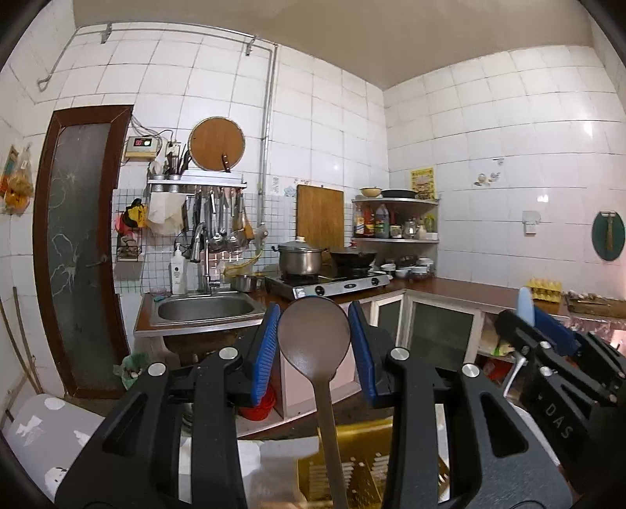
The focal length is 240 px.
[INFO] depth to the point at [360, 207]: 1.99 metres
[INFO] distance from the point at [364, 49] to the point at [372, 295]: 2.02 metres
[INFO] the point at [496, 245] z distance from camera: 1.43 metres
[INFO] depth difference (the point at [387, 73] farther than the point at [123, 251]): 0.95 metres
[INFO] the point at [364, 49] vs the point at [358, 85] closest: the point at [364, 49]
[INFO] the point at [123, 251] → the point at [387, 73] length: 2.62 metres
[INFO] depth reading for the point at [372, 295]: 1.36 metres
